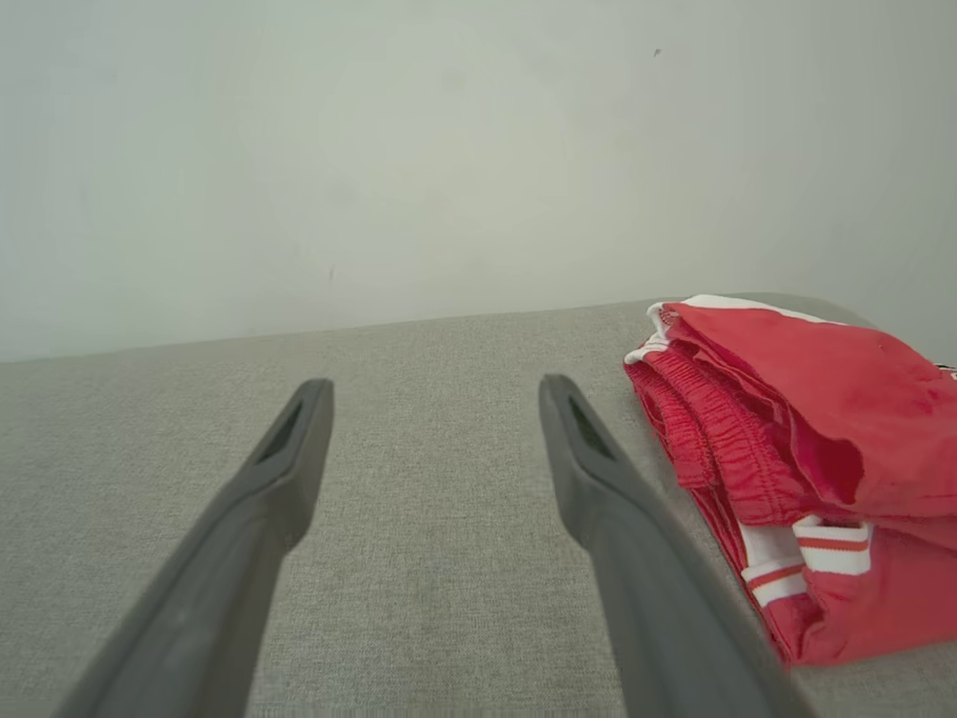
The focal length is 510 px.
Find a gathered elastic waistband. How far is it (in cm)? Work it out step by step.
Pixel: (718, 434)
Opposite edges: (675, 465), (759, 417)
Size in pixels = sqrt((759 - 675)^2 + (465 - 417)^2) = 97 px
Physical size: about 4.0 cm
Depth = focal length * physical size / size in pixels = 510 * 4.0 / 97 = 21.0 cm
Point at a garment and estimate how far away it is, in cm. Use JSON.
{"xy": [885, 454], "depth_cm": 17.6}
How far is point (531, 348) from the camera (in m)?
0.40
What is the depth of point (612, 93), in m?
0.55
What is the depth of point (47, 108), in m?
0.55
